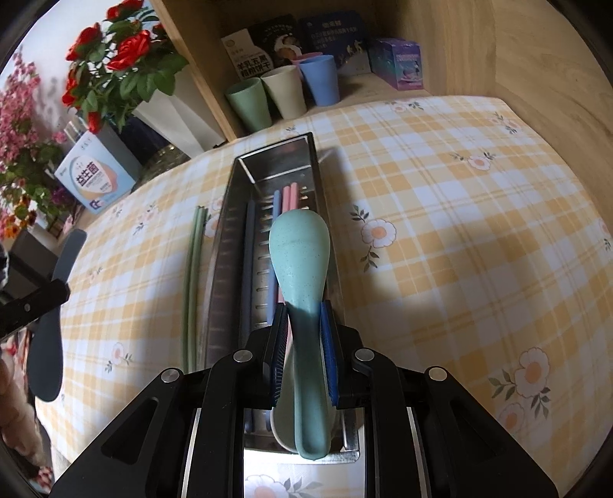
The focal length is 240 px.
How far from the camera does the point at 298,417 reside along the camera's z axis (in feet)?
0.321

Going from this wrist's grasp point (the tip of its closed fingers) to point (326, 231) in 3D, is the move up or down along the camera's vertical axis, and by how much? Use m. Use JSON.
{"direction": "up", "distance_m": 0.050}

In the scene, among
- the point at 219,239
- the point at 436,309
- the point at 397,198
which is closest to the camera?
the point at 436,309

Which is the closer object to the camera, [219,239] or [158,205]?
[219,239]

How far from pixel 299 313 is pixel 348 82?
596 mm

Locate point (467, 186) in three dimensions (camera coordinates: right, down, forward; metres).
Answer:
(0.169, -0.069, 0.191)

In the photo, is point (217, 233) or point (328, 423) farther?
point (217, 233)

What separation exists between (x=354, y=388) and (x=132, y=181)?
711 mm

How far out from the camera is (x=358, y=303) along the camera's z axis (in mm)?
166

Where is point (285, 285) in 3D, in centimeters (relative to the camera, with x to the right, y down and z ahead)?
(-0.9, 1.7, 12.4)

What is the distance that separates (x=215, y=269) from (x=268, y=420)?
11.8cm

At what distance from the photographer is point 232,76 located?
39.7 cm

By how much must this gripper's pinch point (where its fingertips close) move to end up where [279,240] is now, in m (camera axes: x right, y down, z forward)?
(-0.014, -0.045, 0.006)

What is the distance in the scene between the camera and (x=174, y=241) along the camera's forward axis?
0.271 metres

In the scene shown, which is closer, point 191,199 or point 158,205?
point 191,199

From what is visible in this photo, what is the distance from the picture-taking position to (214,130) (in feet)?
1.319

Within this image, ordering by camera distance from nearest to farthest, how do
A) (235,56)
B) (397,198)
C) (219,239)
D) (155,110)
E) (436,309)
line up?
(436,309), (219,239), (397,198), (155,110), (235,56)

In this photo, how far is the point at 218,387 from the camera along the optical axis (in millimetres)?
62

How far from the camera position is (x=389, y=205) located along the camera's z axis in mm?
205

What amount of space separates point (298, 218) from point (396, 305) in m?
0.092

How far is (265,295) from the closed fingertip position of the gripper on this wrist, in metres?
0.069

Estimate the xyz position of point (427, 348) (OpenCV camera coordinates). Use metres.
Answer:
(0.084, 0.063, 0.133)

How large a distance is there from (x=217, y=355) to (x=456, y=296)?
17.4cm

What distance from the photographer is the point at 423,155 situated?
0.231 metres

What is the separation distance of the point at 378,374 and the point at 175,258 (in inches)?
10.13

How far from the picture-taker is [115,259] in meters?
0.309

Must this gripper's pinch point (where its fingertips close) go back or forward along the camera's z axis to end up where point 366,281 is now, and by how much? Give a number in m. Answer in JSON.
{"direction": "forward", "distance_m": 0.044}
